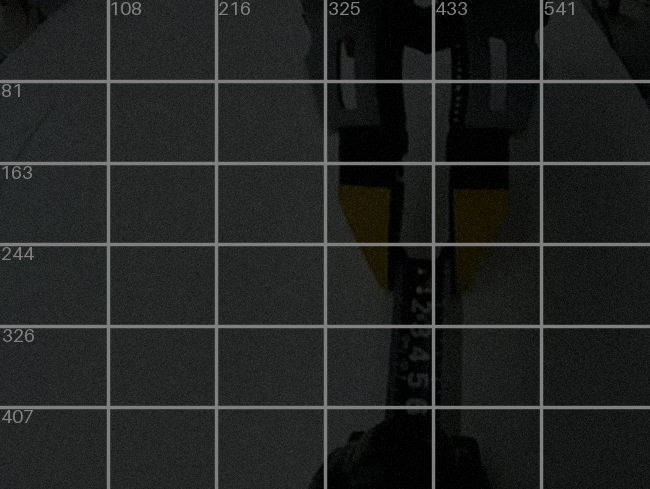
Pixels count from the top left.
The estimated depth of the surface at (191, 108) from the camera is 12.9 inches.
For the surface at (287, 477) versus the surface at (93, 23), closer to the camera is the surface at (287, 477).
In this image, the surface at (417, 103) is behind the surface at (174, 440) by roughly 3.7 inches.
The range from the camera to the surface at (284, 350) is 7.4 inches.
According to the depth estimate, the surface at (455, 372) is 6.5 inches from the camera.
